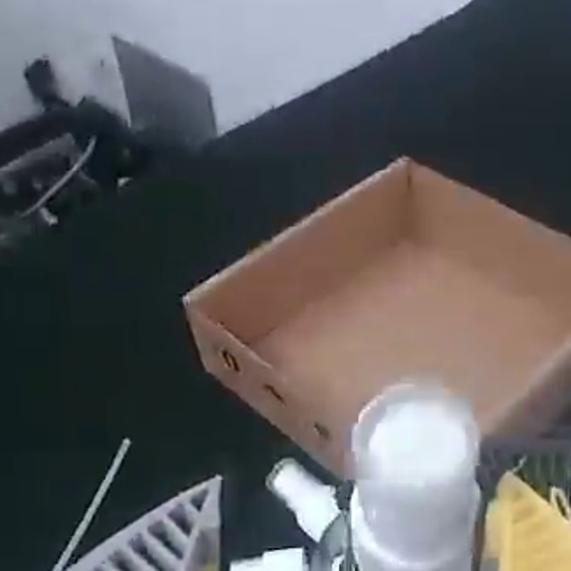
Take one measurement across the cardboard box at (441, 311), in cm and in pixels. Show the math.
Physical size ≈ 17.7 cm
Endpoints: (270, 421), (561, 235)
Size in pixels = √((561 − 270)² + (421 − 235)²) = 345 px
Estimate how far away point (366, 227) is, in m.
0.451
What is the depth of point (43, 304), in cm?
48.5
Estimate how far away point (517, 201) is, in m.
0.506
